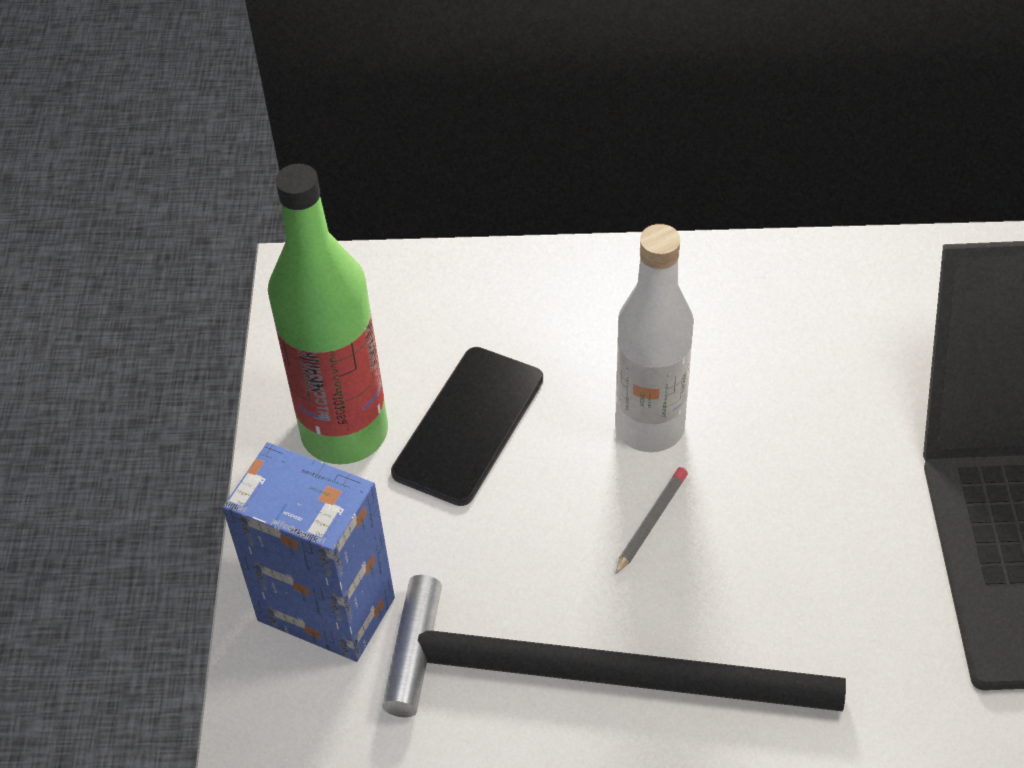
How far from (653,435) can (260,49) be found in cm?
58.5

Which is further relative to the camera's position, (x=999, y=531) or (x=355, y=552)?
(x=999, y=531)

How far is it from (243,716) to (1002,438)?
649 millimetres

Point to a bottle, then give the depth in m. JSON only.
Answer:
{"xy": [654, 348], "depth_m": 1.279}

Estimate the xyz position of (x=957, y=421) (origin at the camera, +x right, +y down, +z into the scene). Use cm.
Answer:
(36.3, 3.1, 134.2)

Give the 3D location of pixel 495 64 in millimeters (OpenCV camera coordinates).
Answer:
(-17, -320, 1646)

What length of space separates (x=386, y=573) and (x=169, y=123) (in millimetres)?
1690

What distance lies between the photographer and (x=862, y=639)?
1.272 m

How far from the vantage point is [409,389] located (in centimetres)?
143.8

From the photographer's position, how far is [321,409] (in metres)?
1.331

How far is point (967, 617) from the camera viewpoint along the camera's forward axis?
1.268 metres

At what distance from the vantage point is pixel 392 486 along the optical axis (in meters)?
1.375

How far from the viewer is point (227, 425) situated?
2382mm

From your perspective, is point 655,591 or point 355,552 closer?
point 355,552

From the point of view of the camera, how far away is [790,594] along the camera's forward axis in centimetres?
129.9

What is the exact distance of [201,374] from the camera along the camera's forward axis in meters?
2.442

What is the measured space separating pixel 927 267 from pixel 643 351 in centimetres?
36.4

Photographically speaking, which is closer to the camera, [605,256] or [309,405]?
[309,405]
